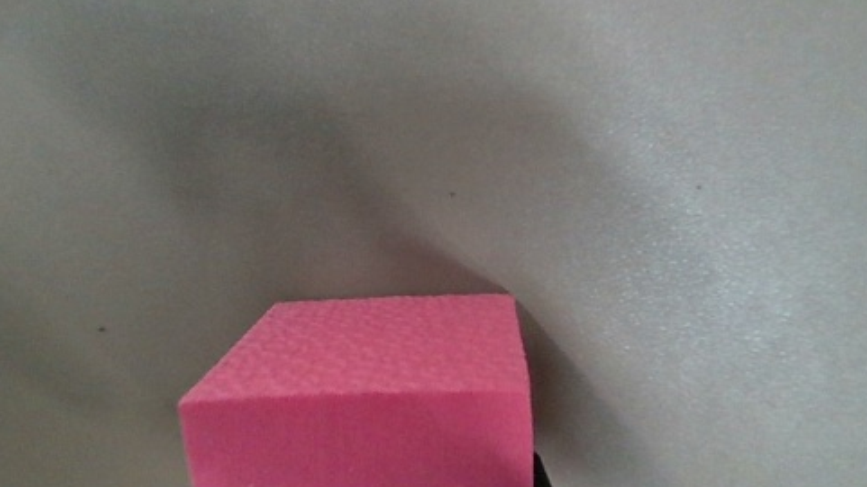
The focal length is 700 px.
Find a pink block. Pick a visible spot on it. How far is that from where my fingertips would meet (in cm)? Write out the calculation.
Where the fingertips would meet: pixel (387, 480), depth ~ 16.4 cm
Pink block: pixel (359, 435), depth ~ 11.0 cm
Forward = object depth - fingertip depth = 11.0 - 16.4 = -5.4 cm
Right of the fingertips ~ -0.1 cm
Down from the fingertips ~ -2.7 cm
Distance = sqrt(forward**2 + right**2 + down**2) = sqrt((-5.4)**2 + (-0.1)**2 + (-2.7)**2) = 6.0 cm
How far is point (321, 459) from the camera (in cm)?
11.1
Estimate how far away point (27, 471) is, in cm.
19.2
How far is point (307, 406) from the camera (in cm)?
11.0
